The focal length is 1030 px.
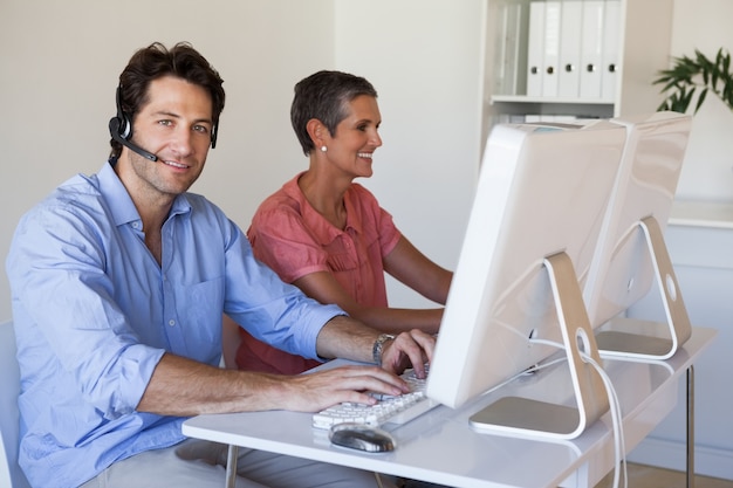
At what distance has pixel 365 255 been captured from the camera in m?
2.61

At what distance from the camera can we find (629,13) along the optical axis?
323 cm

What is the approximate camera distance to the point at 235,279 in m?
2.11

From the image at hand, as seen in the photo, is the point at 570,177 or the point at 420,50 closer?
the point at 570,177

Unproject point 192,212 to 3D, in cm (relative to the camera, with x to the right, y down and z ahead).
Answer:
(-35, -6, 208)

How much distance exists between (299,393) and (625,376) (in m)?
0.60

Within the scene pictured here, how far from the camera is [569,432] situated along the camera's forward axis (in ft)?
4.74

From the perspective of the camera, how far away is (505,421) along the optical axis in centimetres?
149

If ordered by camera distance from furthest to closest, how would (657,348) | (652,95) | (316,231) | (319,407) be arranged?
(652,95), (316,231), (657,348), (319,407)

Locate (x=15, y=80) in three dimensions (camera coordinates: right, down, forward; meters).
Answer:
(-0.94, -0.44, 2.77)

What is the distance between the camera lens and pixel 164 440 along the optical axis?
1.81 meters

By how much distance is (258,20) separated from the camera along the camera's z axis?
3.75 m

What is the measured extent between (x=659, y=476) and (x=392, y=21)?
201cm

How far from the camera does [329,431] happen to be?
142cm

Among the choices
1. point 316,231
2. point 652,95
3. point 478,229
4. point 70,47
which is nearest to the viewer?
point 478,229

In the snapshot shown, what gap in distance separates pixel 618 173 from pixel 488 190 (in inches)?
18.6

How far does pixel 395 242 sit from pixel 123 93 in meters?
1.00

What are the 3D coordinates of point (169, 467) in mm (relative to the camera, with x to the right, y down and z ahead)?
(-330, 374, 1729)

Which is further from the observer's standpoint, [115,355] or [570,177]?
[115,355]

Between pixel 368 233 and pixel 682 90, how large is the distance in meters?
1.37

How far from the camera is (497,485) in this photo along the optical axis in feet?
4.11

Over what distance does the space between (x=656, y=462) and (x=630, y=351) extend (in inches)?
67.3

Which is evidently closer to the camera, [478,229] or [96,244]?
[478,229]
